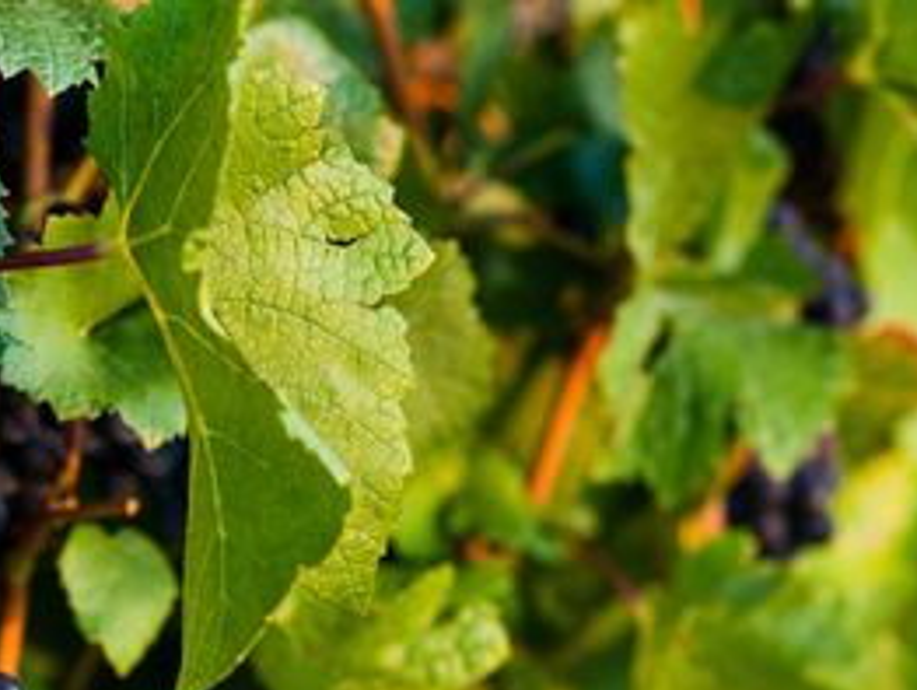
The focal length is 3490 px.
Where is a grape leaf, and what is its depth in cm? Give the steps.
Pixel: (313, 292)
Edge pixels: (257, 40), (362, 607)
Size in the image = sqrt((362 - 257)^2 + (607 - 40)^2) = 577 px
Physical size: about 12.0 cm
Distance = focal length * physical size / size in the image = 3490 * 12.0 / 577 = 72.6 cm
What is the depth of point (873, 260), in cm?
112.4
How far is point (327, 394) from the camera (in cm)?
72.8
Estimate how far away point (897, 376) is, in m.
1.137
